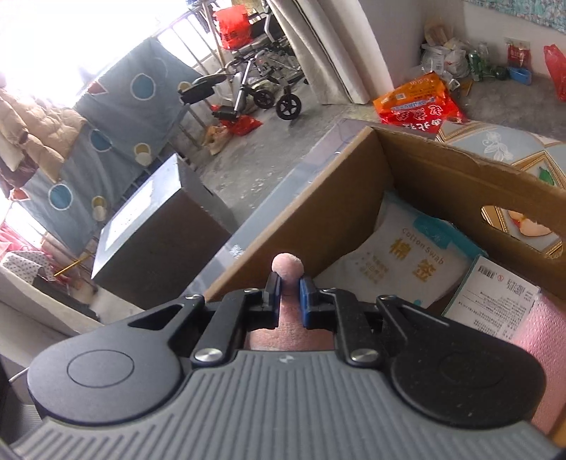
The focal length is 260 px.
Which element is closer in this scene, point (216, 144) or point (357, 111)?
point (357, 111)

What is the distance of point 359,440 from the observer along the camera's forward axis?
1.28 inches

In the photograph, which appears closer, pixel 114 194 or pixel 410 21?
pixel 410 21

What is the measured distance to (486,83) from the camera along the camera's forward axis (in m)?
0.994

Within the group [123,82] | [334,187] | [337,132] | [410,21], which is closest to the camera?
[334,187]

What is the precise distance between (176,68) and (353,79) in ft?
5.101

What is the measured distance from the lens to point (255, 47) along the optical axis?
4.970 ft

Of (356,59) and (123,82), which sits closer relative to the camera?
(356,59)

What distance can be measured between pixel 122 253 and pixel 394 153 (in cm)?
105.9

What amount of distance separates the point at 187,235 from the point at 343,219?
0.866 meters

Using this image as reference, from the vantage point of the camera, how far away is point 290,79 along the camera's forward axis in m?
1.684

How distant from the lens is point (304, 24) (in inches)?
43.73

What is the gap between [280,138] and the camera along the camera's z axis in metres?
1.656

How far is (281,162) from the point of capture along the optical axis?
1490mm

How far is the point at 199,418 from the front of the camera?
37 millimetres

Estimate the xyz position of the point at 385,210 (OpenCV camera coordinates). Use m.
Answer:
(0.102, -0.010, 0.258)

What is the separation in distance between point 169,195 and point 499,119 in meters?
1.463

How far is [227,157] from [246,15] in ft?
3.714

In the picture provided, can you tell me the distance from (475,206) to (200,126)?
7.716 ft

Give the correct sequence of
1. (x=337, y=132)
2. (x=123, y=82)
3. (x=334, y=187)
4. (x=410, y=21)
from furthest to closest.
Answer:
(x=123, y=82) → (x=410, y=21) → (x=337, y=132) → (x=334, y=187)

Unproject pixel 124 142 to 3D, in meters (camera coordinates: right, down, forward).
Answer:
(-1.303, -0.624, 1.784)

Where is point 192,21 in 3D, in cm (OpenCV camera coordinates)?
(-87.6, -186.5, 184.2)

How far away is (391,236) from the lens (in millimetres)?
240
